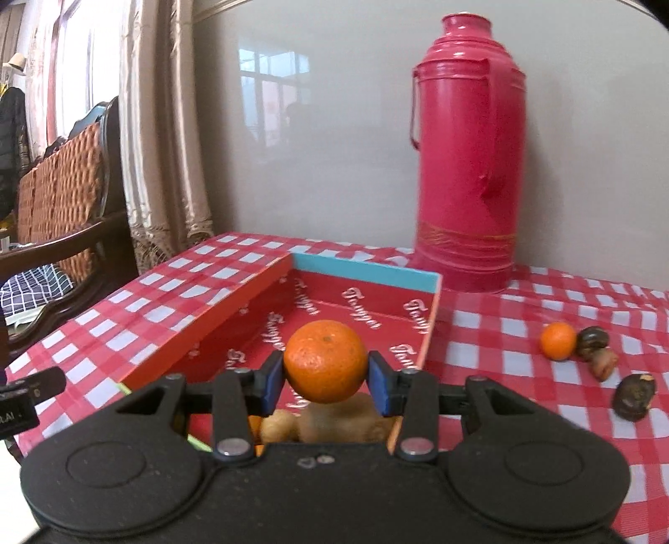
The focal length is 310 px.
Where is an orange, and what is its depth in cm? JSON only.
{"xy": [324, 355], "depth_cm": 11.9}
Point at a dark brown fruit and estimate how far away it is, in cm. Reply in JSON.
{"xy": [591, 335], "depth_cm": 22.2}
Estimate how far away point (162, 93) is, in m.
0.514
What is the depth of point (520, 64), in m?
0.328
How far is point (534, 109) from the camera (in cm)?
35.2
